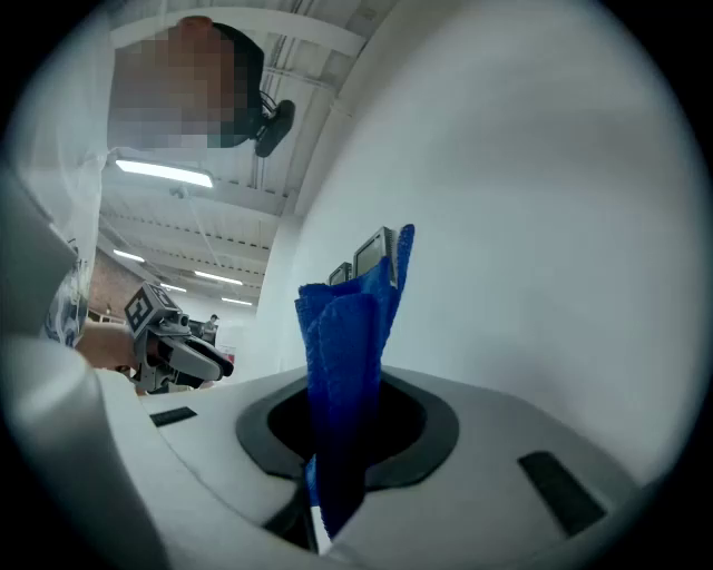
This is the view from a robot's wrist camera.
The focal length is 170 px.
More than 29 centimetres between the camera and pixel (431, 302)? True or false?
false

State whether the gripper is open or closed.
It appears closed on the blue cloth.

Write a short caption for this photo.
A folded blue cloth stands upright in front of a pale wall, seen through a round fisheye view.

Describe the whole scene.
A fisheye view shows a blue cloth held upright over a pale surface with a dark, rounded opening, beside a plain white wall. On the left, a person with a pixelated face and dark headgear leans in from above, and a handheld device with a black-and-white marker cube is visible below. Long ceiling lights run through the white room behind.

